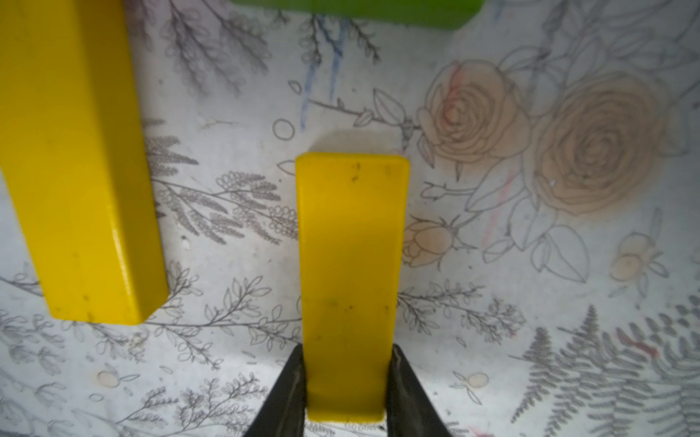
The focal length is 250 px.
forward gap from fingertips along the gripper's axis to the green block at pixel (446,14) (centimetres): 0.9
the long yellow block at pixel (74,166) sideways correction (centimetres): left: 7.3
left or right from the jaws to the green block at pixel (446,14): right
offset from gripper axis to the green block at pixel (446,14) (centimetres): right: 2.3 and up: 10.2
